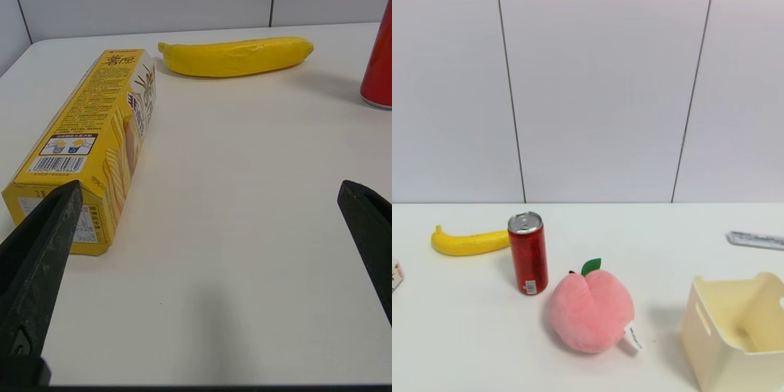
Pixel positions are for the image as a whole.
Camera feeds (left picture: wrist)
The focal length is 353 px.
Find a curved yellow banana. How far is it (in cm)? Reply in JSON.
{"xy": [236, 55], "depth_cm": 41.1}
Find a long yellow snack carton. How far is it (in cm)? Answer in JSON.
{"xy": [94, 142], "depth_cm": 22.0}
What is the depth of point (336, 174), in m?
0.282
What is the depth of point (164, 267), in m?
0.223
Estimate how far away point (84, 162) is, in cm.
20.5
